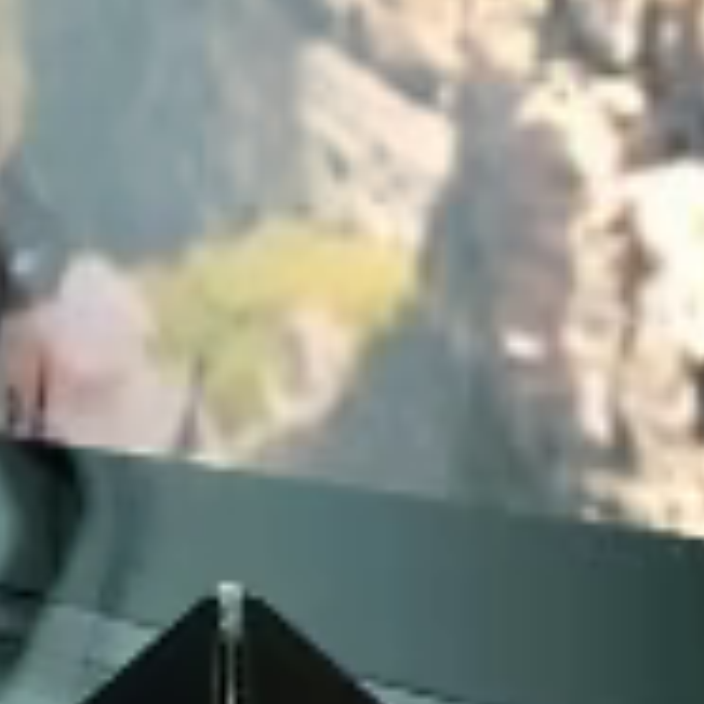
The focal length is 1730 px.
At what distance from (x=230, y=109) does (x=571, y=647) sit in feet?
0.502

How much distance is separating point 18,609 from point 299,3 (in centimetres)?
18.8

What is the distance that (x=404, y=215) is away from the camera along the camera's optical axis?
389 millimetres

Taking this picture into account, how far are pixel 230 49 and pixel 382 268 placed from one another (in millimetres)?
71

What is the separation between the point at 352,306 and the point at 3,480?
5.37 inches

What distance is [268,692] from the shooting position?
0.167m

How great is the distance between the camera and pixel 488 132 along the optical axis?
37.4 centimetres

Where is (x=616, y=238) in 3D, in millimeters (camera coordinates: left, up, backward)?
(-53, 23, -355)

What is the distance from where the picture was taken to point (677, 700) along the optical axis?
1.145 ft

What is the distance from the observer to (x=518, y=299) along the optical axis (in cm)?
37.1

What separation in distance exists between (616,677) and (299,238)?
0.412 ft

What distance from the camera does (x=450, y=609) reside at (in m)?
0.384

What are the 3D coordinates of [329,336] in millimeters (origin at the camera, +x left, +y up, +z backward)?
(5, 3, -404)

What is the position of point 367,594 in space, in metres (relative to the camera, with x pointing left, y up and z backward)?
(-0.003, -0.056, -0.399)

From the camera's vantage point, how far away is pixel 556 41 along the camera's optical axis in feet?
1.188

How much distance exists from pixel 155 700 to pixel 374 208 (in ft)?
0.790

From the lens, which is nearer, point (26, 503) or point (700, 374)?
point (700, 374)

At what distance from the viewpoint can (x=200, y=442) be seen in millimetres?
432

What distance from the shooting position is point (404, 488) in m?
0.391
